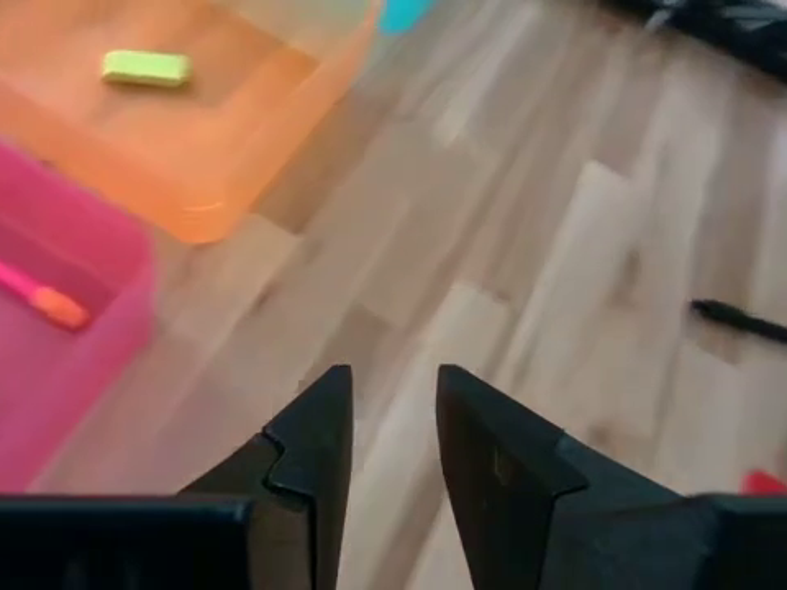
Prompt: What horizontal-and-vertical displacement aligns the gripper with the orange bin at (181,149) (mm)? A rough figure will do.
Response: 113 to the left, 32 up

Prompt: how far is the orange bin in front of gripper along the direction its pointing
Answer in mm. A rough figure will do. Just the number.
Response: 225

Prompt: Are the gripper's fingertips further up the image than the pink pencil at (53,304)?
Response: no

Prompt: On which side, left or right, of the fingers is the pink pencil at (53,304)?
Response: left

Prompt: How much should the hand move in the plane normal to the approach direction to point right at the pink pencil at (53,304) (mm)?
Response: 153 to the left, 31 down

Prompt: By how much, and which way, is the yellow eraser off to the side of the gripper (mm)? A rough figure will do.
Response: 137 to the left

